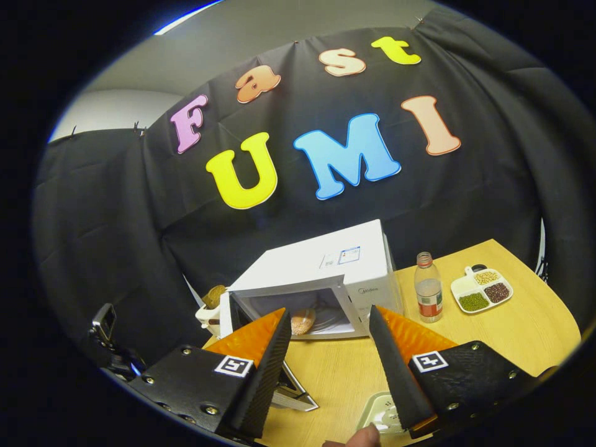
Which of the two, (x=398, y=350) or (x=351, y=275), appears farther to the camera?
(x=351, y=275)

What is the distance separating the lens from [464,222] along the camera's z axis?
594mm

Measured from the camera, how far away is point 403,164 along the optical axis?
0.625 metres

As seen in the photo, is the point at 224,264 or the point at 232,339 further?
the point at 224,264

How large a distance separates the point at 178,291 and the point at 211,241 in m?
0.423

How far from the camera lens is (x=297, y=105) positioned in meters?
0.666

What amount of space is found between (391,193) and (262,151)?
517 mm

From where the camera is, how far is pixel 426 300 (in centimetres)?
33.4

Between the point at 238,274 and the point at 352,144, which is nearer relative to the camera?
the point at 352,144

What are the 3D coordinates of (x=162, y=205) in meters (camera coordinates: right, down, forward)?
(-0.763, -0.137, 0.964)

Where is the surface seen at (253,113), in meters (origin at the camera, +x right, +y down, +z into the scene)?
(-0.194, -0.518, 0.720)

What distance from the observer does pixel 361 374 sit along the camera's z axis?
0.298 m

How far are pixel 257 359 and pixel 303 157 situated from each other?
0.738 meters

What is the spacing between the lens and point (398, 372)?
0.187 feet

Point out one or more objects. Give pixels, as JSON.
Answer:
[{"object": "table", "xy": [524, 329]}]

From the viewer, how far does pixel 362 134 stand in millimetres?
637

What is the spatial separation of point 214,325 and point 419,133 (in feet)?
3.553

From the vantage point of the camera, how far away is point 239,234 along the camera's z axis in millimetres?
893
